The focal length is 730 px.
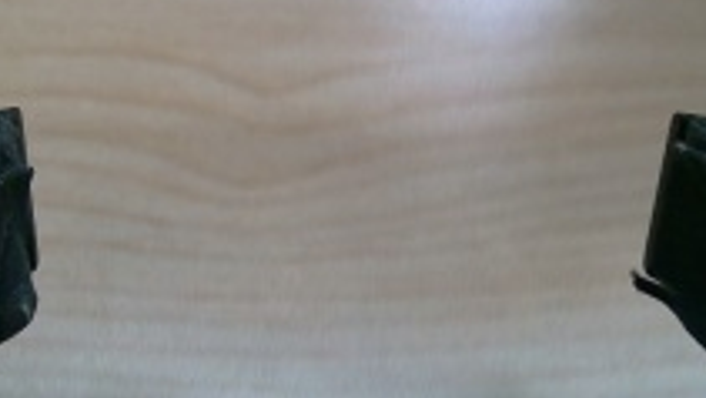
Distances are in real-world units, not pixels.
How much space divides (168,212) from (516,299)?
6.5 centimetres

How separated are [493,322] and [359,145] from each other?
44 mm

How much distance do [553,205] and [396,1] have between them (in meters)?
0.066

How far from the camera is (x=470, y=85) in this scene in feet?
0.537

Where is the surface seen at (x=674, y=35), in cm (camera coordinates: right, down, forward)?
(7.6, -3.9, 17.9)

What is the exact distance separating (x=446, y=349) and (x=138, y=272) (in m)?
0.055

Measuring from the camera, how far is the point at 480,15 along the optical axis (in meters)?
0.179

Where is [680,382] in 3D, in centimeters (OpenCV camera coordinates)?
(5.2, 2.9, 12.6)

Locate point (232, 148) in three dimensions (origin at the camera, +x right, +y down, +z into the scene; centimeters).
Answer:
(-2.5, -1.0, 14.7)

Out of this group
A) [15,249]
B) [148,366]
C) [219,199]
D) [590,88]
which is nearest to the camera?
[15,249]

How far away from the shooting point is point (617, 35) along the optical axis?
17.8 cm

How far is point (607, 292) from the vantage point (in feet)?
0.444

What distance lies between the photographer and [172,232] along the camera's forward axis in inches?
5.27

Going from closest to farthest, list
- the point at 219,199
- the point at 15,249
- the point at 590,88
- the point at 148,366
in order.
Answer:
the point at 15,249, the point at 148,366, the point at 219,199, the point at 590,88

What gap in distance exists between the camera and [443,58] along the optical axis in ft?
0.552

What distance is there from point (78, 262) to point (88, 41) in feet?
0.198

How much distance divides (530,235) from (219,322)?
2.35 inches

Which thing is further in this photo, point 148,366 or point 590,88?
point 590,88

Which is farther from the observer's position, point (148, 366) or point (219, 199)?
point (219, 199)

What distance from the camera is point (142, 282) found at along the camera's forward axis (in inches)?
5.02

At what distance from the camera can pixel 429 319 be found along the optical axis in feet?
0.423

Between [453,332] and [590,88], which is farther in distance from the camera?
[590,88]

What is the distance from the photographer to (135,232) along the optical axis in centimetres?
13.3
